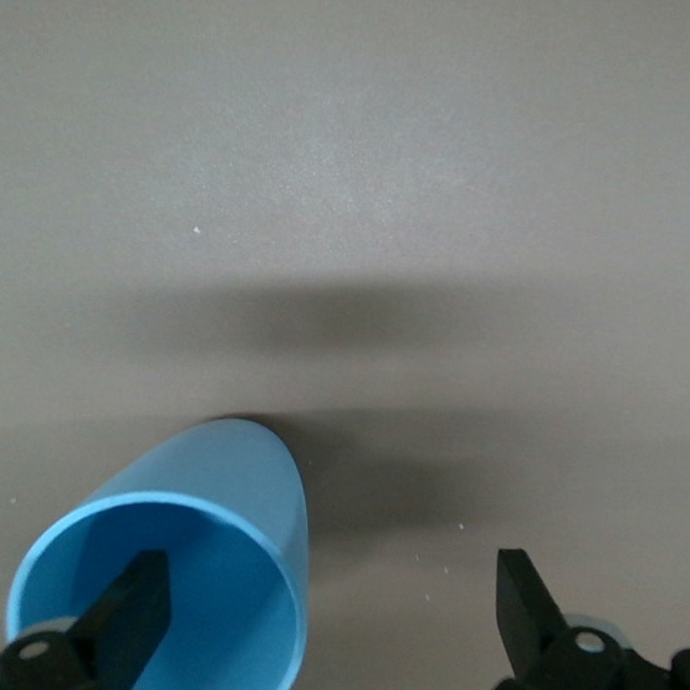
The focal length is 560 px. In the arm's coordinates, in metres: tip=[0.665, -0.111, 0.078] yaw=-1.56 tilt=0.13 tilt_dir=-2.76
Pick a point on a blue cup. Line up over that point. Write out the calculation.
Blue cup: pixel (213, 496)
Spot straight below the gripper: (337, 445)
Error right in the picture ≈ -0.032 m
Error up in the picture ≈ 0.027 m (measured parallel to the ground, though from here the point appears below the landing spot)
Picture right, in the arm's axes = (cos(yaw), sin(yaw)) = (cos(-1.56), sin(-1.56)) = (0.011, -1.000)
Picture up, in the arm's axes = (-sin(yaw), cos(yaw)) = (1.000, 0.011)
Move = error right × picture right + error up × picture up = -0.032 × (0.011, -1.000) + 0.027 × (1.000, 0.011) = (0.027, 0.032) m
New position = tip + move = (0.665, -0.111) + (0.027, 0.032) = (0.692, -0.079) m
Length of the move = √(0.027² + 0.032²) = 0.042 m
Lined up before the move (within 0.02 m)? 0.042 ≥ 0.02, so no
